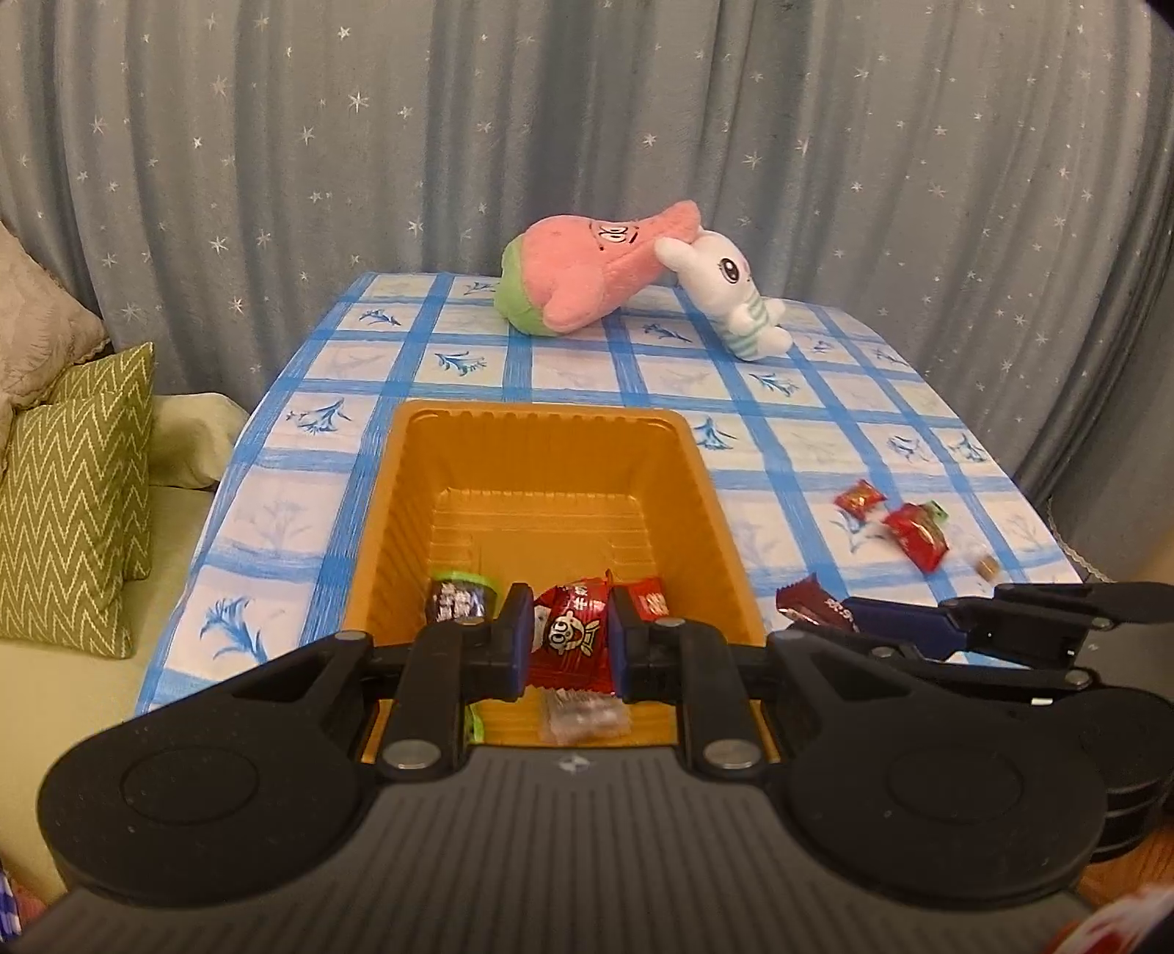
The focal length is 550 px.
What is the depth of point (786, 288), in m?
0.856
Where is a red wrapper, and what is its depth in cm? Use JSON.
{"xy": [915, 531], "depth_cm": 39.2}
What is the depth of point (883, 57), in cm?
59.8
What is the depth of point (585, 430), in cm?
40.7
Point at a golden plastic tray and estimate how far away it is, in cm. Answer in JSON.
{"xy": [540, 494], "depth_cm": 42.3}
